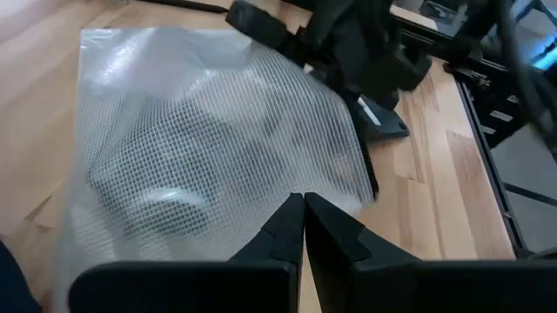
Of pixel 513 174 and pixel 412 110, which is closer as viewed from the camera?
pixel 412 110

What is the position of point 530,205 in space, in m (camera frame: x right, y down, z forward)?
(1.574, 0.294, 1.756)

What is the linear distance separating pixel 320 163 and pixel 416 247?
0.576 ft

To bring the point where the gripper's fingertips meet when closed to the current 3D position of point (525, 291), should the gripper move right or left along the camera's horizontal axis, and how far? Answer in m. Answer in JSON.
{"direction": "right", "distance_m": 0.021}

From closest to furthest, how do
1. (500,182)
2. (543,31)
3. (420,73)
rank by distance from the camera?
(420,73) < (500,182) < (543,31)

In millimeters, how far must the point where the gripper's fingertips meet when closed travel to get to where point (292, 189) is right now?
63

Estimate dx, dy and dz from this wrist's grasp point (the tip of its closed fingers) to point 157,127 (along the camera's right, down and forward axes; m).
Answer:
(-0.086, -0.039, 0.063)

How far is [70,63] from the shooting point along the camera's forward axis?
30.6 cm

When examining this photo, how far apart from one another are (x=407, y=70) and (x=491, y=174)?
27.8cm

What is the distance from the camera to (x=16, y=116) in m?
0.254

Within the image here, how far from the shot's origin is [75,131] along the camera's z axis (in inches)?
10.21

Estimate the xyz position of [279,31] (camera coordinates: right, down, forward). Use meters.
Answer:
(-0.001, -0.095, 0.209)

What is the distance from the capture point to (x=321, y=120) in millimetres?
173

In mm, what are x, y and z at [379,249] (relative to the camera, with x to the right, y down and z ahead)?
(22, 20, 63)

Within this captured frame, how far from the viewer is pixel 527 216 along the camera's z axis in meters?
1.690

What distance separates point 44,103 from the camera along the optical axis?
10.61 inches

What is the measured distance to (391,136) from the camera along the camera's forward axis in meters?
0.355

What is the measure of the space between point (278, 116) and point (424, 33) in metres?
0.533

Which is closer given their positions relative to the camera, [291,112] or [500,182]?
[291,112]

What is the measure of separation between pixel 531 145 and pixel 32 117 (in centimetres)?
292.7

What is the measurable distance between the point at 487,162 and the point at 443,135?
0.227ft

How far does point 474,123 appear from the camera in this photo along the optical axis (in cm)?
44.4

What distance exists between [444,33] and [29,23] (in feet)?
2.220

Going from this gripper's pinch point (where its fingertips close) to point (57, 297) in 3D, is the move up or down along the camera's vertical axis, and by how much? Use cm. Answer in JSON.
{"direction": "down", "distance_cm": 7.2}

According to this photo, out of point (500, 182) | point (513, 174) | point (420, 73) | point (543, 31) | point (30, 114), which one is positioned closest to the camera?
point (420, 73)

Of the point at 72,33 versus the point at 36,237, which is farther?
the point at 72,33

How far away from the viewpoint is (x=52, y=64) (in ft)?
0.981
